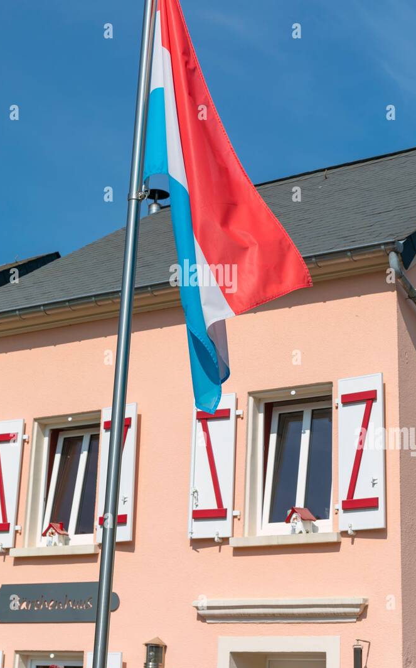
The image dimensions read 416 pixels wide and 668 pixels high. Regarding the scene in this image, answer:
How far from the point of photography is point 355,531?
17.7 m

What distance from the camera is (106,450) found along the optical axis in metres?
21.0

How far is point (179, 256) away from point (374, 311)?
20.4 feet

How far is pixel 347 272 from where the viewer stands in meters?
19.2

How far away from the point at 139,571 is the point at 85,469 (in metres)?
2.24

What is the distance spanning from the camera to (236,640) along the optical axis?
1841 centimetres

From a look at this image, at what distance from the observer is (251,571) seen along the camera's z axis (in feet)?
61.4

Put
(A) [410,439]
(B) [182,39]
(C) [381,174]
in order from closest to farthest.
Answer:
1. (B) [182,39]
2. (A) [410,439]
3. (C) [381,174]

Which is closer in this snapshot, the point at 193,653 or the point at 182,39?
the point at 182,39

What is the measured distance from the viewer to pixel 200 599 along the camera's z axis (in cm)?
1908

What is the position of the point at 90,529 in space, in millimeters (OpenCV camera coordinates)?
(-1213, 2009, 21495)

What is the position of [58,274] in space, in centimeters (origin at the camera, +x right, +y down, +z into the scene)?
(-193, -76, 2689)

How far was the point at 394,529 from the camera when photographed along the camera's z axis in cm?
1732

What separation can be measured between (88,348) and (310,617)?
18.2 ft

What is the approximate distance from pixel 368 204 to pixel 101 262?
4520mm

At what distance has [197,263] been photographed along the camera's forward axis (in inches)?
505

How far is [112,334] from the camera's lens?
22140 mm

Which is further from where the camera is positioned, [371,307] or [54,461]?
[54,461]

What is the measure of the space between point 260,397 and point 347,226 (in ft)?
7.84

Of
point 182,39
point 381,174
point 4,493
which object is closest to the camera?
point 182,39

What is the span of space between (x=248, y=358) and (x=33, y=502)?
10.8 feet

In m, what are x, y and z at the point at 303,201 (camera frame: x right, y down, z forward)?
(1.21, -1.67, 26.44)
